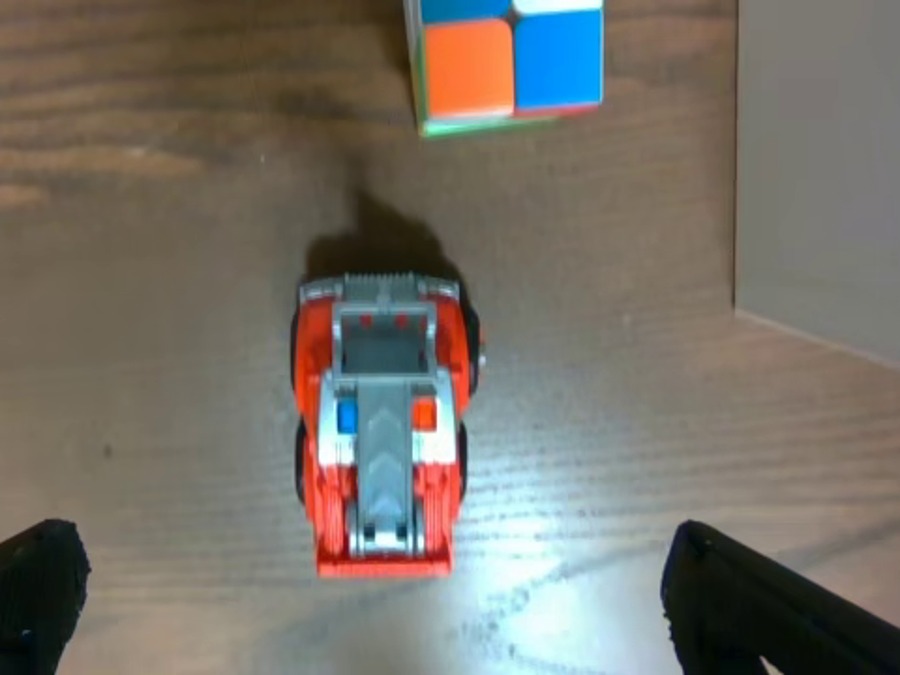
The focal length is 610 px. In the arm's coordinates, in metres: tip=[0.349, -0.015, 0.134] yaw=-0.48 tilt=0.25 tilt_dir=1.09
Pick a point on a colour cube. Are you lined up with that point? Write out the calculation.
Colour cube: at (505, 55)
Where the gripper would land: (359, 412)
Gap right in the picture ~ 0.040 m
Gap up in the picture ~ 0.095 m
Picture right, in the arm's axes = (cos(yaw), sin(yaw)) = (cos(-0.48), sin(-0.48)) = (0.887, -0.462)
Picture up, in the arm's axes = (-sin(yaw), cos(yaw)) = (0.462, 0.887)
Move = gap right * picture right + gap up * picture up = 0.040 * (0.887, -0.462) + 0.095 * (0.462, 0.887) = (0.079, 0.066) m
Goal = tip + move = (0.349, -0.015) + (0.079, 0.066) = (0.428, 0.051) m
Length of the move = sqrt(0.079**2 + 0.066**2) = 0.103 m
Lined up (within 0.02 m)? 0.103 >= 0.02, so no
